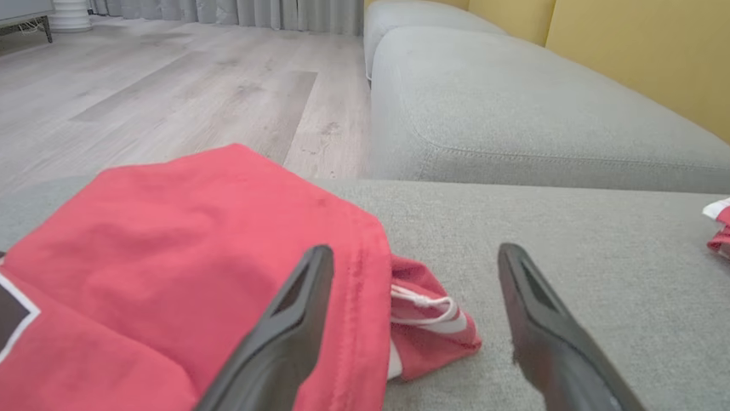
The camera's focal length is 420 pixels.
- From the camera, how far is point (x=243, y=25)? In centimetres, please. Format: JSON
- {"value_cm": 333.6}
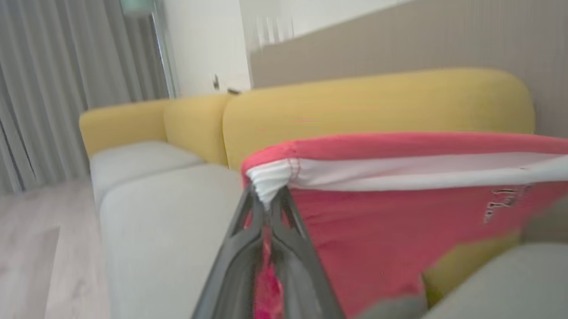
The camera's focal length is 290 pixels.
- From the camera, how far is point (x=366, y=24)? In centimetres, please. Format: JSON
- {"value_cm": 103.9}
